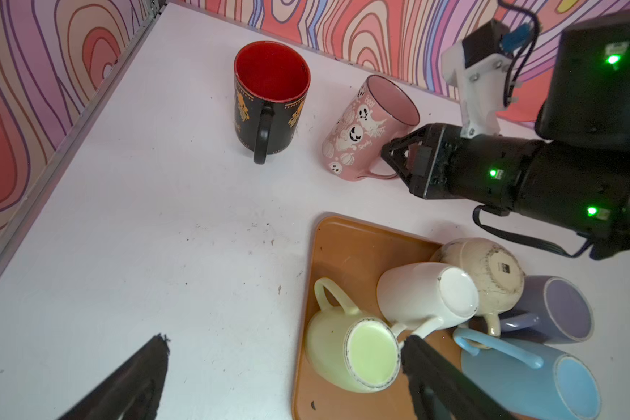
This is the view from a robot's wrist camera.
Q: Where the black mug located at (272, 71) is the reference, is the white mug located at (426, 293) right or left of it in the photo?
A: Right.
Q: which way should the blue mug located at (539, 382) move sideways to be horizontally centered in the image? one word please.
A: Left.
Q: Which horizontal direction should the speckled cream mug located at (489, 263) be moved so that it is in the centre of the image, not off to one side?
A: Left.
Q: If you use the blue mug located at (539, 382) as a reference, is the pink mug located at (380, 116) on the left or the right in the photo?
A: Left.
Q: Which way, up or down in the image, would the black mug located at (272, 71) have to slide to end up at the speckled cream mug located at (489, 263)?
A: Down.
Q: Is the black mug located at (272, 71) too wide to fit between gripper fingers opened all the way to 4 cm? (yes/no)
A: Yes.
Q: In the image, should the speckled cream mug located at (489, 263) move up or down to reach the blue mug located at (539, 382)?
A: Down.
